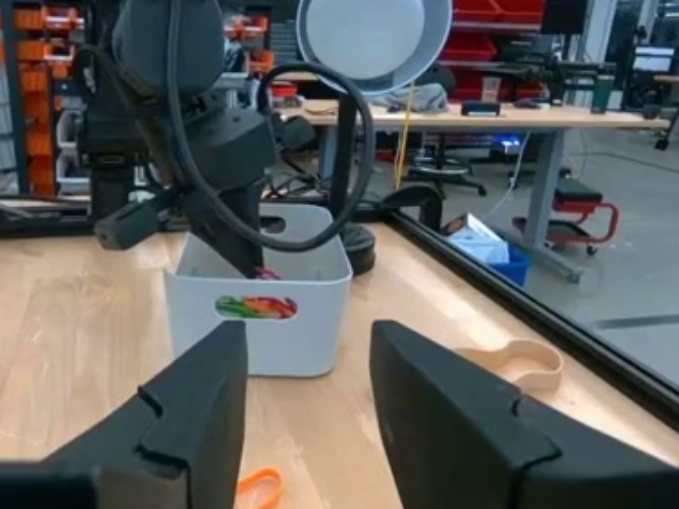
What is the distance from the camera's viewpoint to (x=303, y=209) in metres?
0.58

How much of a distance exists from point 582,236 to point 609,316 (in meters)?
0.84

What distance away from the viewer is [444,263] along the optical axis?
691 mm

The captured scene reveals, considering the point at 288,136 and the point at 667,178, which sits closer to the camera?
the point at 288,136

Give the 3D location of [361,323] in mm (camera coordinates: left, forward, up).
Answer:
(-17, 537, -62)

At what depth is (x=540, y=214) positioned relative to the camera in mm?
3190

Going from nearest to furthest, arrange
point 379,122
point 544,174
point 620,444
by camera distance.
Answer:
point 620,444
point 379,122
point 544,174

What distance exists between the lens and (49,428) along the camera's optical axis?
353mm

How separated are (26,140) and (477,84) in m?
2.36

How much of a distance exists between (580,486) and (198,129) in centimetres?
35.8

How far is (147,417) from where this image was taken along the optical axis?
65 mm

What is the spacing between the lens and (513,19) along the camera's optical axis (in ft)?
14.42

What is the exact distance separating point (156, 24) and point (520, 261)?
254.9 cm

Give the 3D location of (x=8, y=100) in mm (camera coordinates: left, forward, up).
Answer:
(1527, 2488, 713)

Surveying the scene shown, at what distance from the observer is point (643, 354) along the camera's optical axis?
7.723 feet

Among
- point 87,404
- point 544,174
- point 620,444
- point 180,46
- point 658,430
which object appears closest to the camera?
point 620,444

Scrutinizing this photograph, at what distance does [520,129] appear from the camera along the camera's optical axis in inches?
102.11

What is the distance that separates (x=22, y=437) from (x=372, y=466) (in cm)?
21.7

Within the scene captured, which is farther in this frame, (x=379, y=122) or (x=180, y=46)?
(x=379, y=122)

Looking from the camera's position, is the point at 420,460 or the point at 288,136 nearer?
the point at 420,460

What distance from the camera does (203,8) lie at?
12.91 inches

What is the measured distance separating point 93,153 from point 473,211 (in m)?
3.28

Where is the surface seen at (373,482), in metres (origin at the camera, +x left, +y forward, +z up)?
(-0.018, 0.348, -0.132)
